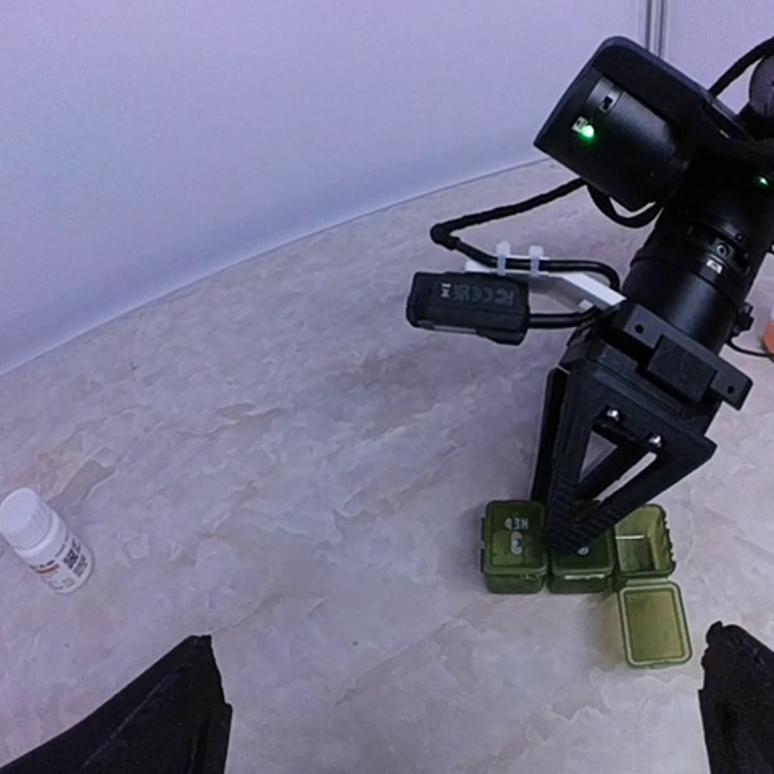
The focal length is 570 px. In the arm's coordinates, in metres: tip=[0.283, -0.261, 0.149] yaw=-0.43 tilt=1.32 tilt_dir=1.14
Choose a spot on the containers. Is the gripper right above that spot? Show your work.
Containers: at (513, 549)
Spot straight below the gripper: below the image
Error right in the image ≈ 0.023 m
Error up in the image ≈ 0.102 m
Image right, in the arm's axes = (cos(yaw), sin(yaw)) = (cos(-0.43), sin(-0.43)) = (0.909, -0.417)
Image up, in the arm's axes = (-sin(yaw), cos(yaw)) = (0.417, 0.909)
Move = error right × image right + error up × image up = 0.023 × (0.909, -0.417) + 0.102 × (0.417, 0.909) = (0.063, 0.083) m
Target = tip + move = (0.283, -0.261) + (0.063, 0.083) = (0.346, -0.178) m
Distance to move = √(0.063² + 0.083²) = 0.104 m
Lined up (within 0.02 m)? 0.104 ≥ 0.02, so no
